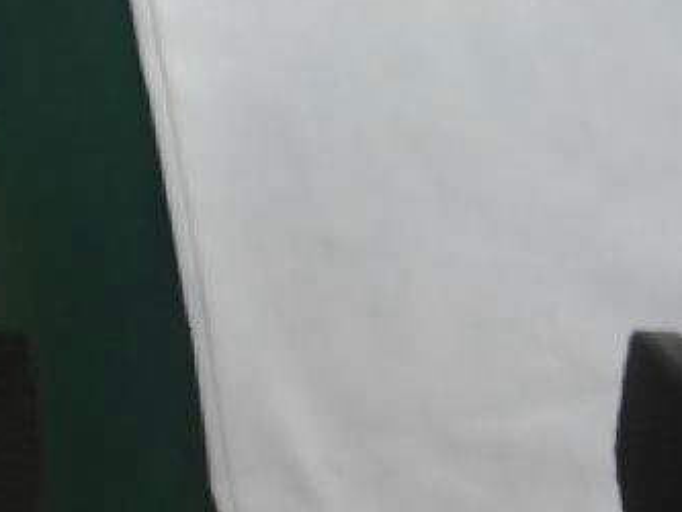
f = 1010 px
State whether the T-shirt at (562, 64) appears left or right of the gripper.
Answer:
Right.
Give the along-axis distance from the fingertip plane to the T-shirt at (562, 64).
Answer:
4.0 in.
